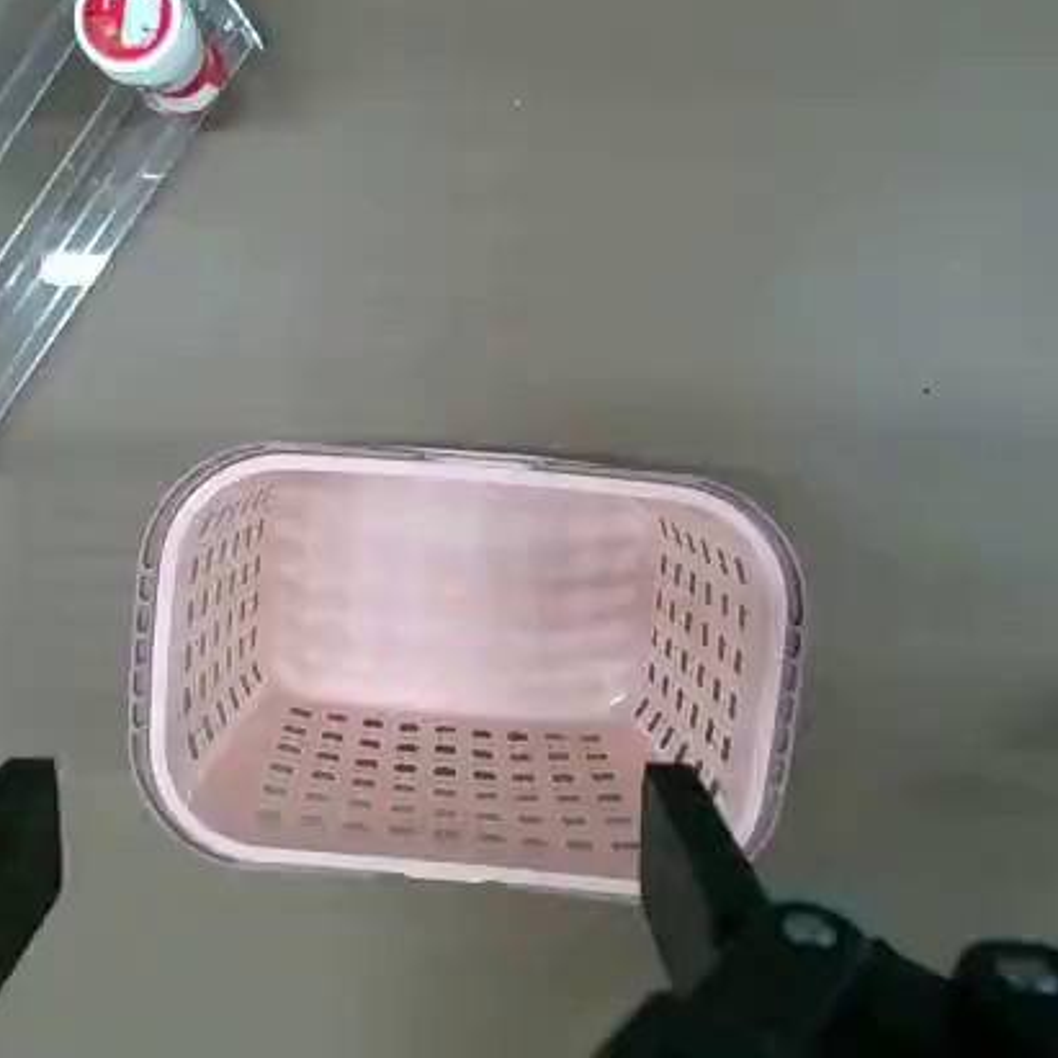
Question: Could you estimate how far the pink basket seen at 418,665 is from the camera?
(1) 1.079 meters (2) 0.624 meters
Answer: 2

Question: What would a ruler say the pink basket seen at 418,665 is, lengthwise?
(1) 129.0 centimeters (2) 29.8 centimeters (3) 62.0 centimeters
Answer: 2

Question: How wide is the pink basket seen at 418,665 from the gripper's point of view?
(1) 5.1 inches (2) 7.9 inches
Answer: 2

